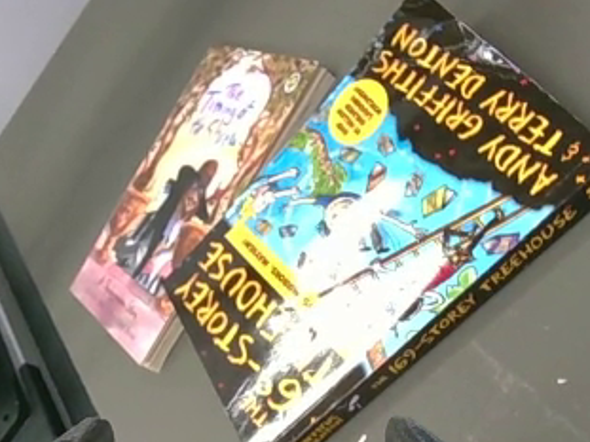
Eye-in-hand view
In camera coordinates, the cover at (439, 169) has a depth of 12.5in.
